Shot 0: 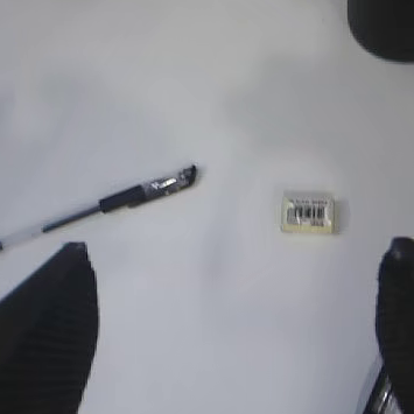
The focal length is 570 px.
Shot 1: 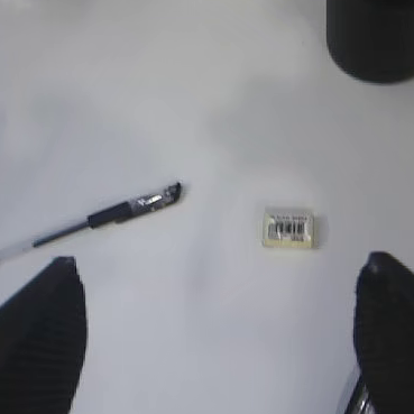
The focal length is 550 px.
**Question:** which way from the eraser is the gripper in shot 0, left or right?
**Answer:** left

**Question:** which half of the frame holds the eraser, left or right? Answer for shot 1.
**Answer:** right

